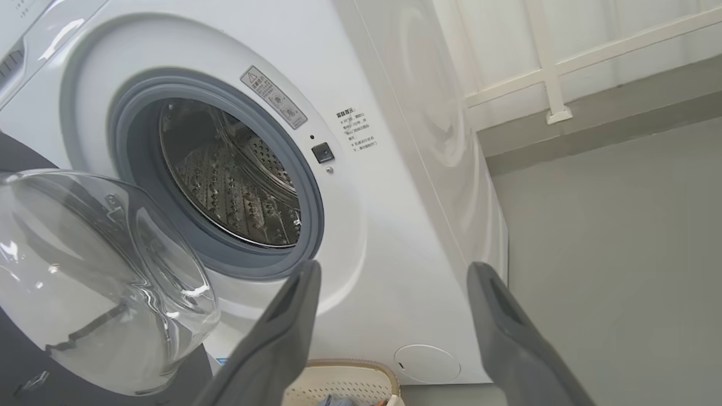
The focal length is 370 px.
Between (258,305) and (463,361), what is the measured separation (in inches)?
14.60

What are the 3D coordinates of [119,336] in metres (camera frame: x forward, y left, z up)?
(0.381, 0.251, -0.138)

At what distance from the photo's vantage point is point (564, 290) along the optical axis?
69.7 centimetres

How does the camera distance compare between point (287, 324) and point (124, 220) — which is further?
point (124, 220)

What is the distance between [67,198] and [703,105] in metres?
1.354

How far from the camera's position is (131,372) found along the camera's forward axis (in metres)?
0.374

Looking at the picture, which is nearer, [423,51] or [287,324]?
[287,324]

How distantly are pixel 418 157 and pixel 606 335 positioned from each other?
17.87 inches

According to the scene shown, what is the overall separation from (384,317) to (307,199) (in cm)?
21.7

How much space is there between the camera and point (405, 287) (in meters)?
0.514

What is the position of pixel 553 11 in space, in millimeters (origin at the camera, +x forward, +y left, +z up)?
(1123, -571, 570)

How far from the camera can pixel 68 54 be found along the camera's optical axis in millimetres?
493

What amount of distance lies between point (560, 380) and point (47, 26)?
2.102 feet

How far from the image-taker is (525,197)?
3.412 feet

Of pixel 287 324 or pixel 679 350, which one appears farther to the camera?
pixel 679 350

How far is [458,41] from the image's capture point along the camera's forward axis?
4.062 ft

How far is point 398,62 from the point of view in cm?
46.8

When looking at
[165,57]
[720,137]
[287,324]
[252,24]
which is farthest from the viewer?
[720,137]

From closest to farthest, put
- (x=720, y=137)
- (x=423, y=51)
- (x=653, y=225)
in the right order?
(x=423, y=51) → (x=653, y=225) → (x=720, y=137)

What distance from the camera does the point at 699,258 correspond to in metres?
0.610

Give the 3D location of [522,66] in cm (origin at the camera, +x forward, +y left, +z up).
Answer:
(121.2, -51.8, 43.8)

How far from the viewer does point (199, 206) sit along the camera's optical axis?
0.716 meters

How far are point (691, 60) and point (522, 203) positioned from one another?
2.399 ft
